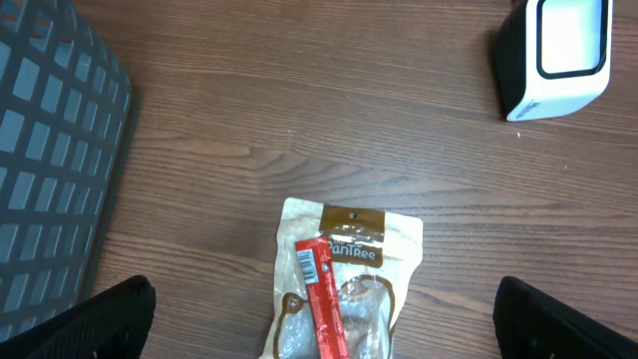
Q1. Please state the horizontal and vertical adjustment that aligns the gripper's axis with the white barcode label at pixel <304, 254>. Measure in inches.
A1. 0.6 in to the left / 5.5 in down

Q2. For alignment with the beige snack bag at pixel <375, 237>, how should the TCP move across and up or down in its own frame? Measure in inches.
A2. 2.3 in to the right / 5.3 in down

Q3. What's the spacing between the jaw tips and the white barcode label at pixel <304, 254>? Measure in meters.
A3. 0.236 m

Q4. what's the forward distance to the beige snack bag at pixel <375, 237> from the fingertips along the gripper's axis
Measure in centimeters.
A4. 21.4 cm

